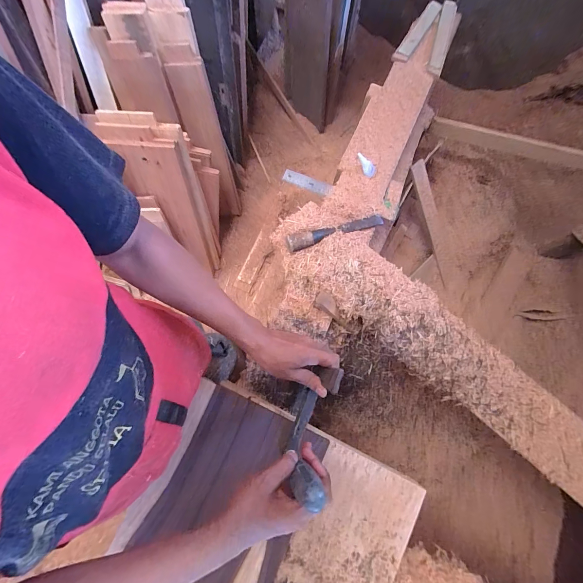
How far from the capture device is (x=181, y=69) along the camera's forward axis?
3.304 ft

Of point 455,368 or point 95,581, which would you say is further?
point 455,368

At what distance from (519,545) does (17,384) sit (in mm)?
1692

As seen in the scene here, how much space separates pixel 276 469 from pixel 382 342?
39.8 cm

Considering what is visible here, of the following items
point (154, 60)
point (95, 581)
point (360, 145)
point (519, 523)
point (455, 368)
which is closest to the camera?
point (95, 581)

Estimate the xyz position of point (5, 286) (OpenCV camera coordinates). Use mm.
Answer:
(-158, -3, 176)

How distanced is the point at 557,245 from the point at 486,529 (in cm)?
134.4

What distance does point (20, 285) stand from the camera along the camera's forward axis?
0.184m

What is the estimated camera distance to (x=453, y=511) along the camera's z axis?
1302 millimetres

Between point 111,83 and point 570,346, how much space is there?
2.171 m

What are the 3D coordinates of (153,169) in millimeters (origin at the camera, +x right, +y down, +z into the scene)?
(-445, -395, 1007)

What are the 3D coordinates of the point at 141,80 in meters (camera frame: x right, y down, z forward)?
(-0.490, -0.692, 1.016)

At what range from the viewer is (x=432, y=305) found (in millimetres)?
712

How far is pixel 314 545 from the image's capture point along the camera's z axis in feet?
1.767

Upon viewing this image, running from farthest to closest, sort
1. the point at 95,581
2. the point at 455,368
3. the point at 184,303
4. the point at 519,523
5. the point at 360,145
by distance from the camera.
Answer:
the point at 519,523 → the point at 360,145 → the point at 455,368 → the point at 184,303 → the point at 95,581

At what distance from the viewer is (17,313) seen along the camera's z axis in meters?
0.181

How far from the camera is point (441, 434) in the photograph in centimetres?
122.2

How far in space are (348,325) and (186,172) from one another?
29.36 inches

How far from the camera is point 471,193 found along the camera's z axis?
4.456ft

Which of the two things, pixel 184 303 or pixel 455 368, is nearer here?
pixel 184 303

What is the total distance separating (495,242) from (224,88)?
1293 mm

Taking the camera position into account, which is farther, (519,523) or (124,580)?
(519,523)

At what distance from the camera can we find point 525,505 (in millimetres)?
1226
